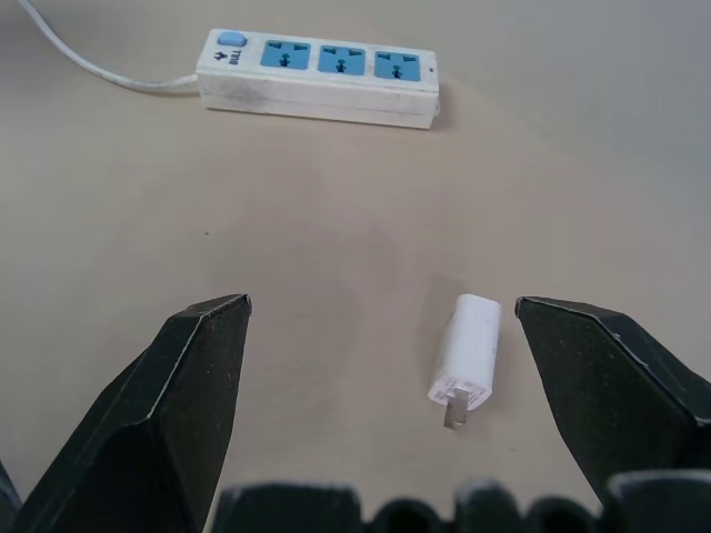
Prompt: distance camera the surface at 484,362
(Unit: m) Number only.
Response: 0.201

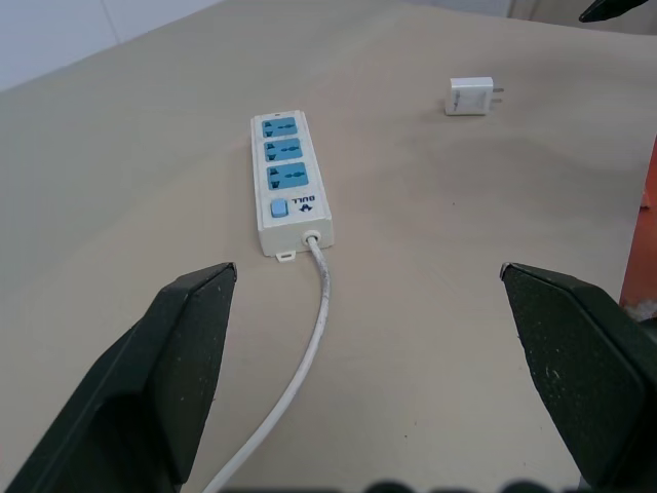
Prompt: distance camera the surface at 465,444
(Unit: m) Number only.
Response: 0.210

